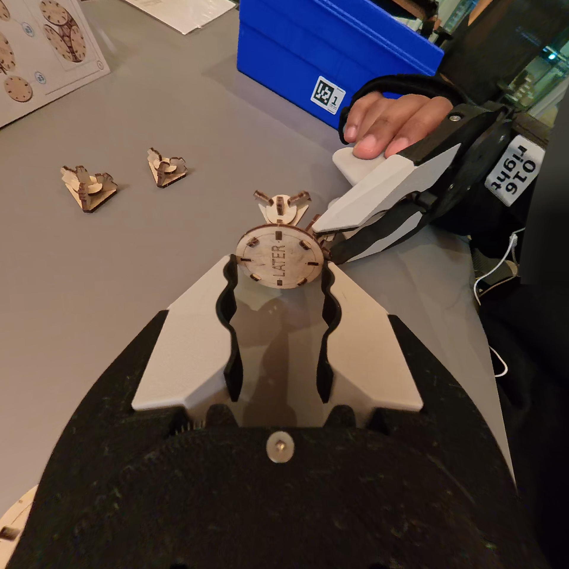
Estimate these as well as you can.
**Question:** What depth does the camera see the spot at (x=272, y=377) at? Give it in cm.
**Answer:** 15.8 cm.

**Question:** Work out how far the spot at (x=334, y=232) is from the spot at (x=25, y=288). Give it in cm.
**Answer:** 17.9 cm.

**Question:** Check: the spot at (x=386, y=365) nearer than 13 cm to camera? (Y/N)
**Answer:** Y.

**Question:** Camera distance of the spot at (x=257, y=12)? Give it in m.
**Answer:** 0.281 m.

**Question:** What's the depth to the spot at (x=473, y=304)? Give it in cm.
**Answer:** 27.1 cm.

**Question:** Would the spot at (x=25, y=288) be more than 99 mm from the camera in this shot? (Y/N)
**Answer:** Y.

